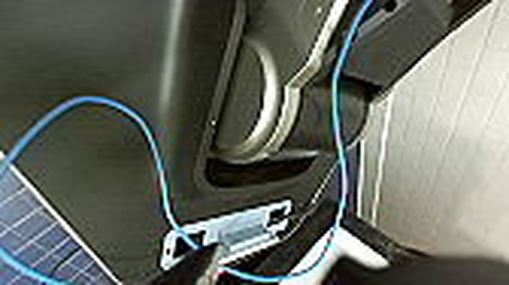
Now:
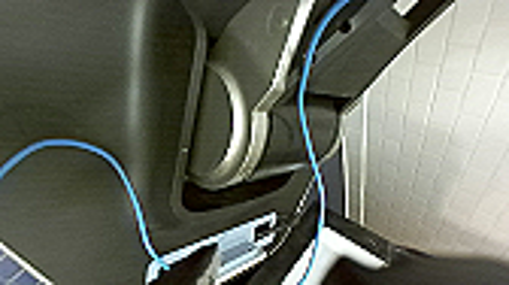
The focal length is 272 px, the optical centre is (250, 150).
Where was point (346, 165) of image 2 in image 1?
[363, 166]
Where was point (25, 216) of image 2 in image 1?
[61, 168]
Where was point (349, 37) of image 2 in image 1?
[394, 16]
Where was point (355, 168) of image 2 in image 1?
[372, 170]
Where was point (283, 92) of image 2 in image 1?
[319, 69]
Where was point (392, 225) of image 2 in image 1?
[404, 233]
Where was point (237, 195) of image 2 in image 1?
[257, 176]
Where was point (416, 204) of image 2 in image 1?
[432, 213]
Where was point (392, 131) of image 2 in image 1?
[414, 135]
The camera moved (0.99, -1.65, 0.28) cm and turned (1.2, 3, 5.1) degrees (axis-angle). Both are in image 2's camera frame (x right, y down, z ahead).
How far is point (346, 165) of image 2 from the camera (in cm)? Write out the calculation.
Same point in image 1: (363, 166)
Lens distortion: small
With the camera's turn undone = (363, 166) rotated by (-1.2, -3, -5.1) degrees = (348, 162)
Shift in y = 162 - 165 = -3 px, too small to triangulate
Estimated depth ~ 159.1 cm
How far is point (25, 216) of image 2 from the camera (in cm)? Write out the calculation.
Same point in image 1: (61, 168)
Lens distortion: small
With the camera's turn undone = (61, 168) rotated by (-1.2, -3, -5.1) degrees = (41, 193)
Shift in y = 193 - 216 = -23 px
Pixels from centre = 193 - 150 = 43 px
Depth = (focal length * move down - pixels from centre * move ahead) / shift = (272 * (-1.65) - 43 * 0.28) / (-23) = (-448.8 - 12.04) / (-23) = -460.84 / (-23) = 20.0 cm
